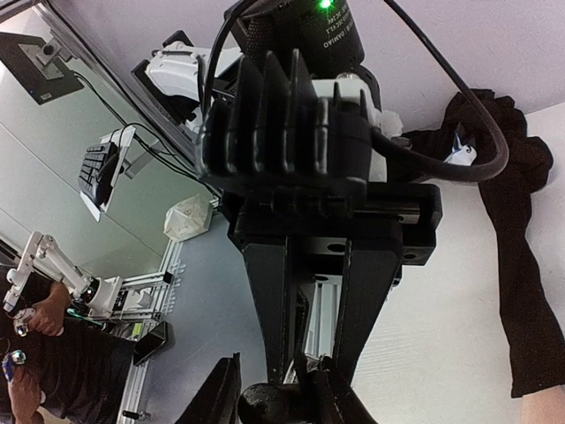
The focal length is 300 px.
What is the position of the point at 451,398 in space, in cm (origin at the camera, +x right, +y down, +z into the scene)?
(23.0, 24.4, 30.1)

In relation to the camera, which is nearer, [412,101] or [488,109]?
[488,109]

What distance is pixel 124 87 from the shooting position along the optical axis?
0.567 m

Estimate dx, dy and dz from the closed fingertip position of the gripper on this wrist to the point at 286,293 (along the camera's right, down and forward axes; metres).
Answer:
(0.002, -0.019, 0.023)

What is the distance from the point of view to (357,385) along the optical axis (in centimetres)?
38.7

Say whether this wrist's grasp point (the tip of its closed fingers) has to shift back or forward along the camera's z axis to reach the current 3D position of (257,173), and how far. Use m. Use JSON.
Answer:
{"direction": "back", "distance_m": 0.042}

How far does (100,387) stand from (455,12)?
129.3cm

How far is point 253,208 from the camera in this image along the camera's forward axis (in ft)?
0.433

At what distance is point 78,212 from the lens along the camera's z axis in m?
1.598

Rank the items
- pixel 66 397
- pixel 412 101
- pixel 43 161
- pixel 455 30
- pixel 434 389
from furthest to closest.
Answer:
pixel 43 161 > pixel 66 397 > pixel 412 101 > pixel 455 30 > pixel 434 389

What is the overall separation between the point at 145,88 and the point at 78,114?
1214 millimetres

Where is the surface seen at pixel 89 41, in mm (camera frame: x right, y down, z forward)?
(-395, -362, 491)

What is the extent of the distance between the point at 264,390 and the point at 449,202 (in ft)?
1.687

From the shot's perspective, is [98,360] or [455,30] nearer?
[455,30]

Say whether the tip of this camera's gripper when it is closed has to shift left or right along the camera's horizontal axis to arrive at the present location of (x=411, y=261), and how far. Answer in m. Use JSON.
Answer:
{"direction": "right", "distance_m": 0.066}

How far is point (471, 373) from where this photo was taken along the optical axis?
305mm

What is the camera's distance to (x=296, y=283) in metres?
0.124

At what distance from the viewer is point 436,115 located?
550 millimetres

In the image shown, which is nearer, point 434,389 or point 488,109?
point 434,389

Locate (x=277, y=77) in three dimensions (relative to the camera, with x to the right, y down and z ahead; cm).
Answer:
(0.0, -2.5, 5.2)

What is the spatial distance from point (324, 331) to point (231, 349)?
7.92 inches

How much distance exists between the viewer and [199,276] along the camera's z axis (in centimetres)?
74.7

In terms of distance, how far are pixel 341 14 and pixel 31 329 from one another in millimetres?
1064

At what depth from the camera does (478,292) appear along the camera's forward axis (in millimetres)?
366

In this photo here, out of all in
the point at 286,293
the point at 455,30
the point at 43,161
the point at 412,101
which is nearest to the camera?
the point at 286,293

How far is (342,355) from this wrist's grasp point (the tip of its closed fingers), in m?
0.027

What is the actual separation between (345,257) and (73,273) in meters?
1.021
